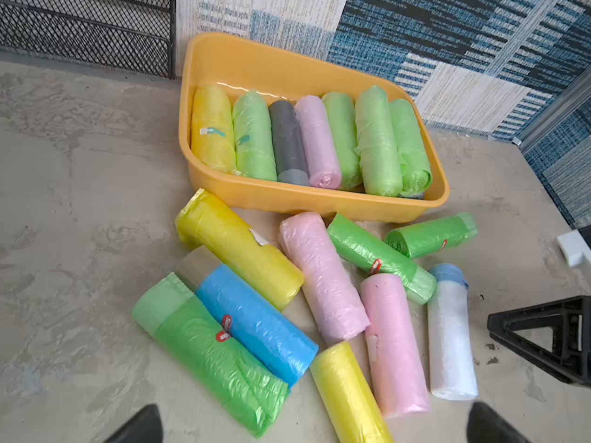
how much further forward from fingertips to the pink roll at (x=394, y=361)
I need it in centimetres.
~16.0 cm
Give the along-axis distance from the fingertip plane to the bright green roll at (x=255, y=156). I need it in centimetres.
~29.8 cm
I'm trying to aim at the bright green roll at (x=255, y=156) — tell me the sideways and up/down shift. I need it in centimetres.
left by 7.0 cm, up by 0.4 cm
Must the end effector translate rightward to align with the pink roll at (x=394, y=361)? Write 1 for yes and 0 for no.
1
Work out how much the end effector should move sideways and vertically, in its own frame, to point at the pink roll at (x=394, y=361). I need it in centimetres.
right by 7.7 cm, down by 15.2 cm
